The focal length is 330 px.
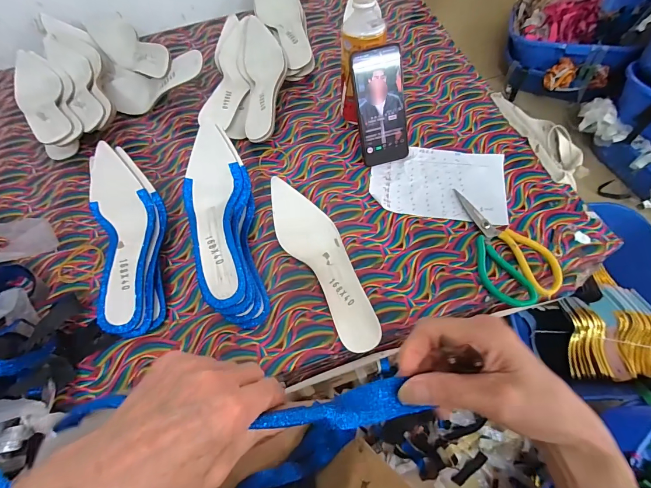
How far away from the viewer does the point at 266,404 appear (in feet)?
0.661

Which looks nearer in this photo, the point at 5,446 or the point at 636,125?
the point at 5,446

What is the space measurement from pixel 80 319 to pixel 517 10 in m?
2.099

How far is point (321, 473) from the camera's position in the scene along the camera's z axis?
0.456 meters

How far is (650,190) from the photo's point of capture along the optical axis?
122.5 cm

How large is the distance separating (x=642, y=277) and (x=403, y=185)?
1.017 metres

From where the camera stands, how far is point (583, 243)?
1.561 ft

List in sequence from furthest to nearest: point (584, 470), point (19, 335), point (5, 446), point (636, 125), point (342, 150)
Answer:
point (636, 125), point (342, 150), point (19, 335), point (5, 446), point (584, 470)

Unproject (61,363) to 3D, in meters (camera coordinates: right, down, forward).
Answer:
(-0.328, 0.148, 0.412)

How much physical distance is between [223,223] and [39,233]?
0.291 meters

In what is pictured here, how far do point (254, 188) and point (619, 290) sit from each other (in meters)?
1.136

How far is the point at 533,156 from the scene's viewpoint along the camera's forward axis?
548 millimetres

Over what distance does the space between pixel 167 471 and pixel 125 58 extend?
750mm

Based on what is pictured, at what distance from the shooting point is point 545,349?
102.5cm

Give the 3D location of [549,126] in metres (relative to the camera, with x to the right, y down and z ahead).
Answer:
(0.430, -0.226, 0.638)

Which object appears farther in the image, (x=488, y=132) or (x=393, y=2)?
(x=393, y=2)

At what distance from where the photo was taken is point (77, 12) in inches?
26.55

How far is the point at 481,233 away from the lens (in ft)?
1.586

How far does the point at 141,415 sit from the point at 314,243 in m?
0.316

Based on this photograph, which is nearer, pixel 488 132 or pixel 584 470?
pixel 584 470

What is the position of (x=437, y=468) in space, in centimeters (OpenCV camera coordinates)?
(31.8, 63.5, 94.0)

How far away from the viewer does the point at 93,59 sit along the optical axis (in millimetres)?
628

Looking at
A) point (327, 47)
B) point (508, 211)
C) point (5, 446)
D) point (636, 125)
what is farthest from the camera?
point (636, 125)
